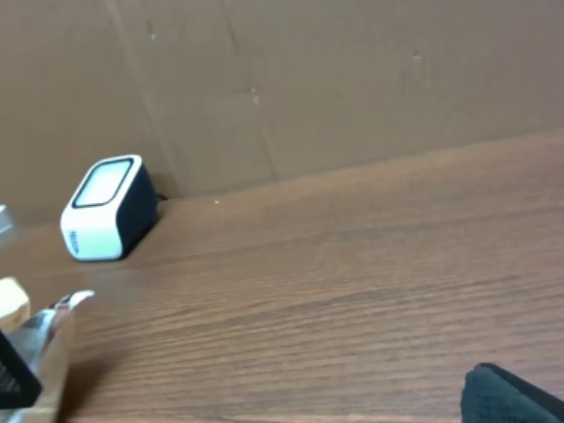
quick q: the point at (227, 109) under 0.3 metres from the cam?
Answer: No
quick q: the point at (357, 273) under 0.2 metres from the cam?
Answer: No
quick q: the point at (5, 261) under 0.3 metres from the cam?
Answer: No
quick q: the point at (527, 121) under 0.31 metres from the cam?
Answer: No
